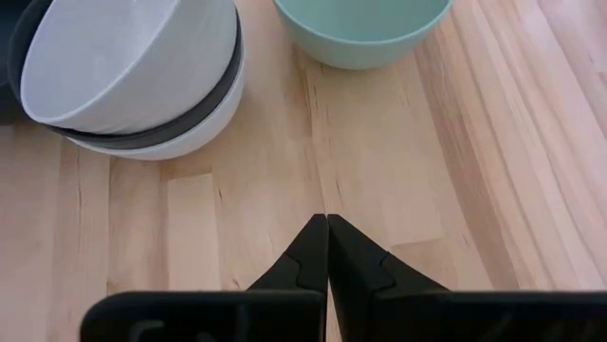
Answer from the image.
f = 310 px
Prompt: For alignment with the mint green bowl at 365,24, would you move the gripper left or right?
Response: right

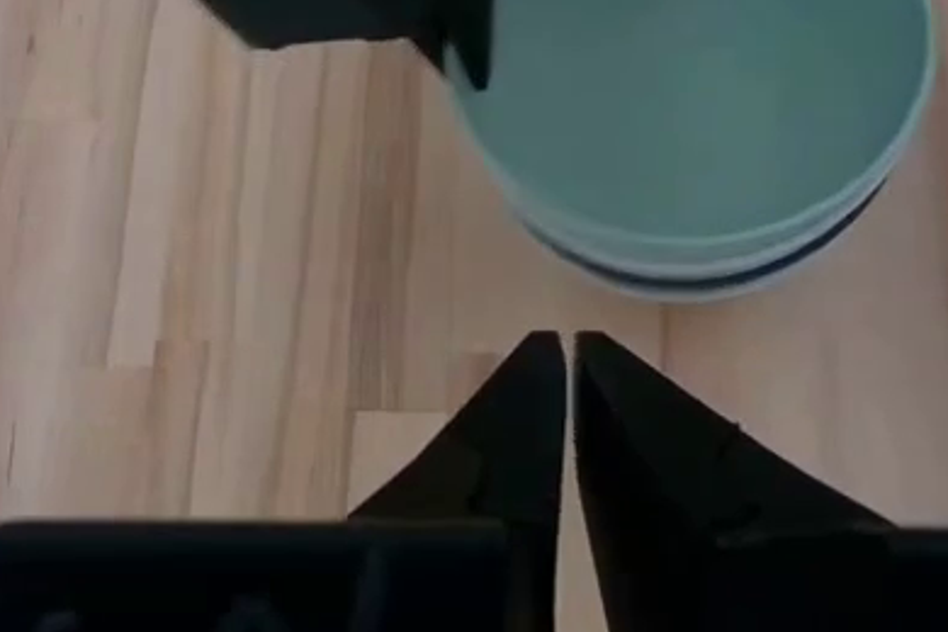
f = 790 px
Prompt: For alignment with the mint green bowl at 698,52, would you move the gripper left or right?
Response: right

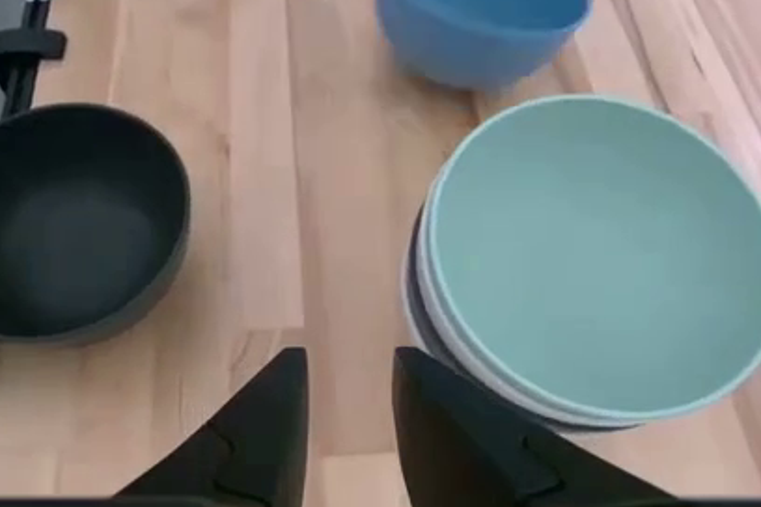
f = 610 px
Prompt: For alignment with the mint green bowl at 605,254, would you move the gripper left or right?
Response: right

